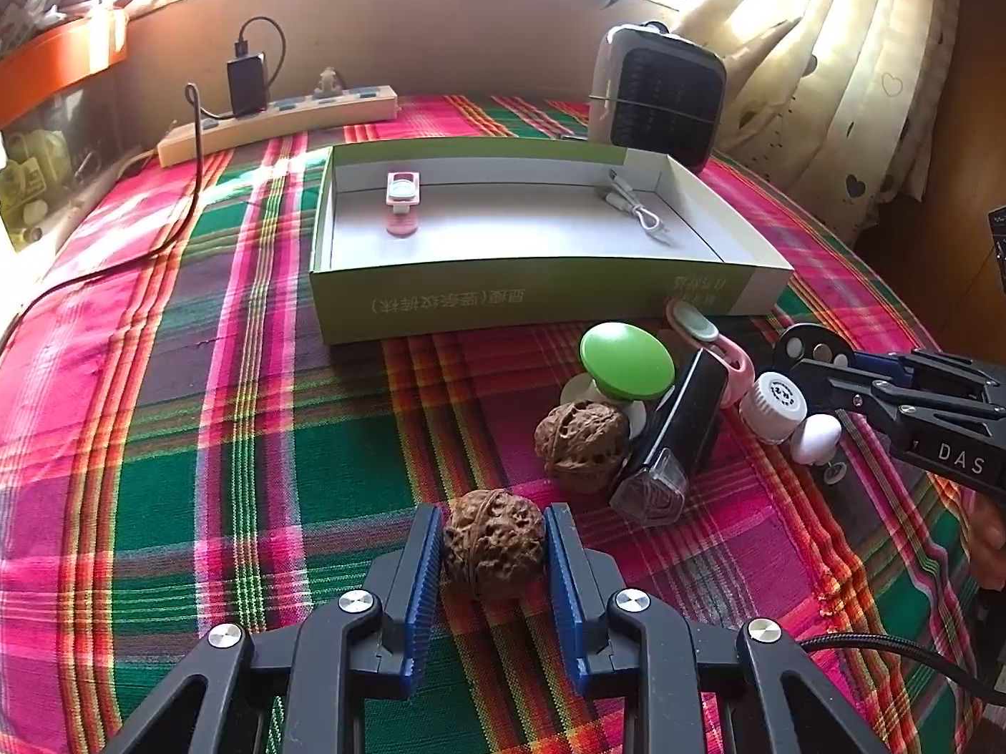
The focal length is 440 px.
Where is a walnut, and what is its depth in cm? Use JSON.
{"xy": [493, 543], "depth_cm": 10.3}
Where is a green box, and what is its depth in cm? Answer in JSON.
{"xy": [491, 295], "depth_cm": 16.7}
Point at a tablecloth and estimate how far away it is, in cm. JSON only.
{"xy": [169, 434], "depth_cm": 13.6}
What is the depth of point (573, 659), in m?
0.07
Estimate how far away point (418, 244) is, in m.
0.22
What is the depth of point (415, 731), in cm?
9.2
